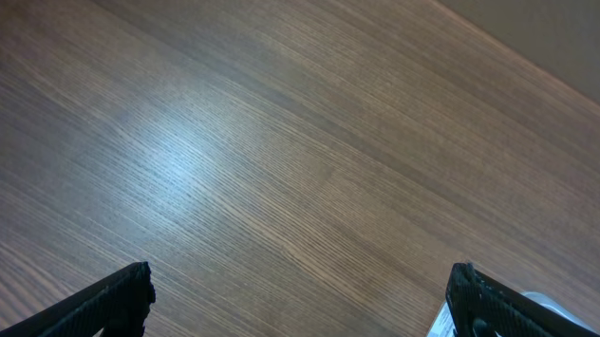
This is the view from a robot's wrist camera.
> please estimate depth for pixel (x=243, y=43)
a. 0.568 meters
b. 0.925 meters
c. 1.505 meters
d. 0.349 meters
d. 0.349 meters
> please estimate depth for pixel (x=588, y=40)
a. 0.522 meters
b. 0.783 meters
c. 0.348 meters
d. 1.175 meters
c. 0.348 meters
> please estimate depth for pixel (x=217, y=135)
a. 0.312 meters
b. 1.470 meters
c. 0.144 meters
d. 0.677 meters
a. 0.312 meters
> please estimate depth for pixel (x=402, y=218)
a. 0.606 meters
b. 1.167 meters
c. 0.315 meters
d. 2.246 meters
c. 0.315 meters
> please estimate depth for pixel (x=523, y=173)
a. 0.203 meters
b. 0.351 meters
b. 0.351 meters
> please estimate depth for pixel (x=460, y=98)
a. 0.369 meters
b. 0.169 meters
a. 0.369 meters
